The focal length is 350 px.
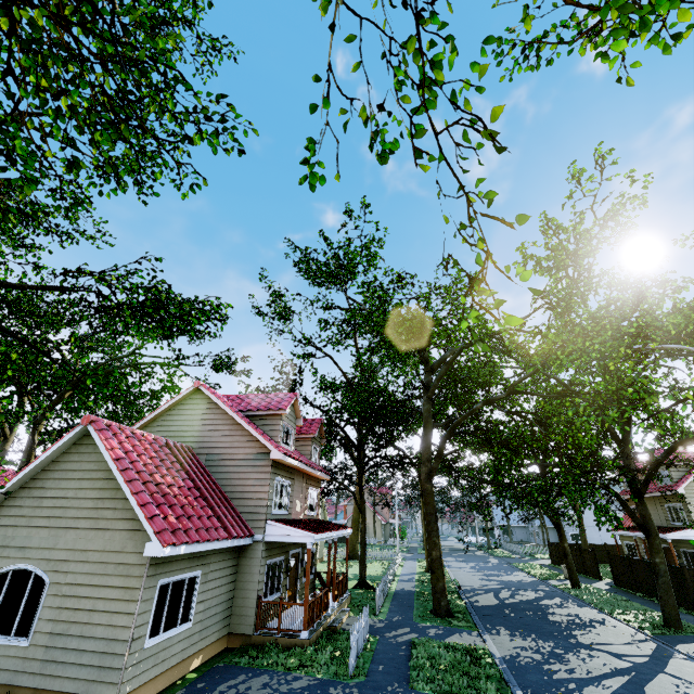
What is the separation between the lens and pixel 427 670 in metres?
10.5

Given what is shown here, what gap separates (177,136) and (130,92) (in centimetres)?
2765

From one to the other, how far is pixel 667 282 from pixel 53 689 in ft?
73.3

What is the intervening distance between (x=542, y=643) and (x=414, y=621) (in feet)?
16.6

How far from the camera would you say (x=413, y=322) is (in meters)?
19.5

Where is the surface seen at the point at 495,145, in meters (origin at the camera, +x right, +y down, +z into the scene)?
(1.28, -1.73, 2.99)

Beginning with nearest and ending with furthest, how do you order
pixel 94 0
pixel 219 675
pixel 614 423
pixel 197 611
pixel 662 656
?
pixel 94 0 < pixel 614 423 < pixel 219 675 < pixel 197 611 < pixel 662 656

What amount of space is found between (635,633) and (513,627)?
5165 millimetres

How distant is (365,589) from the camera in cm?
2180

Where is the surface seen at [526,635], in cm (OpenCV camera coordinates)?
(746, 1201, 1442)

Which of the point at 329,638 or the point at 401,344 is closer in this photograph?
the point at 329,638

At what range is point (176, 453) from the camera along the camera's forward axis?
13.3 metres

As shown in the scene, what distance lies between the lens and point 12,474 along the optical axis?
54.2m

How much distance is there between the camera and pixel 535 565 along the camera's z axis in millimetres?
35812

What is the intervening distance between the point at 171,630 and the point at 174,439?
7.72 metres

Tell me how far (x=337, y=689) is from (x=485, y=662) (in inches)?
223

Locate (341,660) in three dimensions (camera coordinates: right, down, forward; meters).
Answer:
(-0.19, 9.99, 11.04)

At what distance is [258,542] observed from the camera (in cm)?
1306

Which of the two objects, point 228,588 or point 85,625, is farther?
point 228,588

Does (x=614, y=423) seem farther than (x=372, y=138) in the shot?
Yes

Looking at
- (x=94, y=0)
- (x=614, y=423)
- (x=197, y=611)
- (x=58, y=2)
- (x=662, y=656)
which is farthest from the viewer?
(x=662, y=656)

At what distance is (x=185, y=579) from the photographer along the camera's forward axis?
33.1 feet

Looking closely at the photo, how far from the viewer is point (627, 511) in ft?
59.0
